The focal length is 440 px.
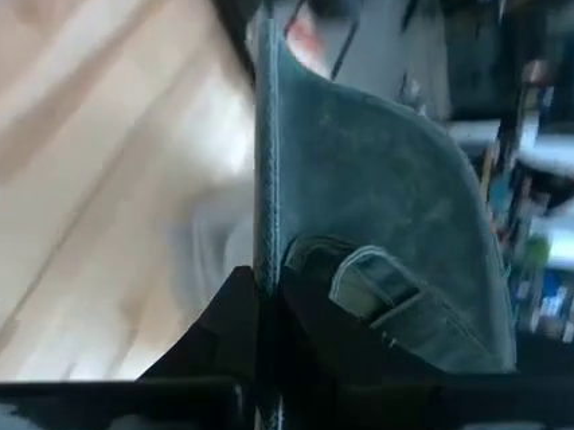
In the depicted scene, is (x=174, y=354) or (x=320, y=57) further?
(x=320, y=57)

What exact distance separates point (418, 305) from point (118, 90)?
287 mm

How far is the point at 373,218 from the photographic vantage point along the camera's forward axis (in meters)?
0.16

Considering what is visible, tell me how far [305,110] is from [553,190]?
4570mm

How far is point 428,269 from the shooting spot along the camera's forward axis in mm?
163

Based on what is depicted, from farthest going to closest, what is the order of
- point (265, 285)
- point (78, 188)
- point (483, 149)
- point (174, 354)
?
1. point (483, 149)
2. point (78, 188)
3. point (265, 285)
4. point (174, 354)

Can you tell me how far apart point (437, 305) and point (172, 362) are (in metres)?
0.12

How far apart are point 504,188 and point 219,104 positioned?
3927 mm

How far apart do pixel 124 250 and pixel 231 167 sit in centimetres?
17.2

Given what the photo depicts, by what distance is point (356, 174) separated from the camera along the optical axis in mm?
159

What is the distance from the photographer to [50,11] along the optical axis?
278 millimetres

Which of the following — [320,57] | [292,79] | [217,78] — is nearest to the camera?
[292,79]

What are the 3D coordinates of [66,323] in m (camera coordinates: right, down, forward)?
(-0.167, 0.082, 0.311)

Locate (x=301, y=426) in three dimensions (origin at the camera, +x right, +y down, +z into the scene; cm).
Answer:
(0.2, 3.8, 7.8)

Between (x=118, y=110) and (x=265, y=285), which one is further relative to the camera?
(x=118, y=110)

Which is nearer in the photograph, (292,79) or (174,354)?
(174,354)

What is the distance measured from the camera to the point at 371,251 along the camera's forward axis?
0.508 feet

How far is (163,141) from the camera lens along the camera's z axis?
1.274ft

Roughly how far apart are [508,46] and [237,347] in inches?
209.33

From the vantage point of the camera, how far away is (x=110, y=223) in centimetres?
34.2

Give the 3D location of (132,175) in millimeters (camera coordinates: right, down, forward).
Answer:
(-132, -34, 359)

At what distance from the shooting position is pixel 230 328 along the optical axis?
71 mm

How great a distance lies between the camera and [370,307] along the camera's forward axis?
15.0 centimetres
